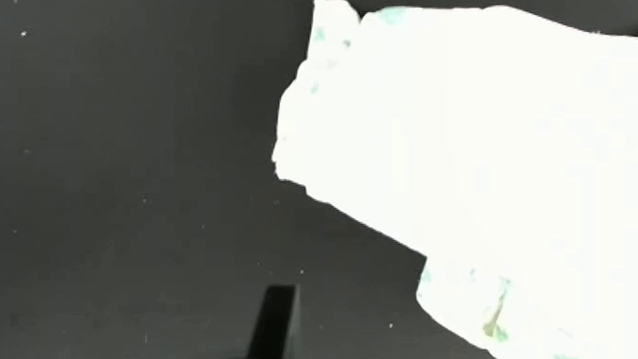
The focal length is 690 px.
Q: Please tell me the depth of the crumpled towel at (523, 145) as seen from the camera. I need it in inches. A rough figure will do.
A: 12 inches.
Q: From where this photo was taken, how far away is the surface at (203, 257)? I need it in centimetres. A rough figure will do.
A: 34 centimetres.
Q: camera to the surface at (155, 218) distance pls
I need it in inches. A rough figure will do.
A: 13 inches.
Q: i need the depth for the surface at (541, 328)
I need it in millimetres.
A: 328 millimetres.
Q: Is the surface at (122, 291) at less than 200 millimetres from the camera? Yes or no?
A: No.
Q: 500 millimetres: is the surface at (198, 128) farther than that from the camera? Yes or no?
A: No.
